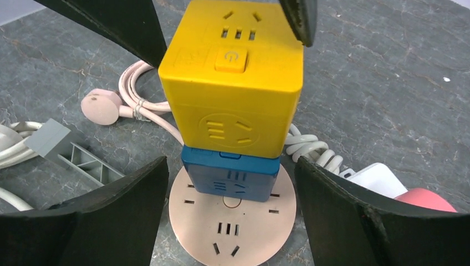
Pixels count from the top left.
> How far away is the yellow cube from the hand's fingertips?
about 0.069 meters
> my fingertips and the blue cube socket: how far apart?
about 0.009 meters
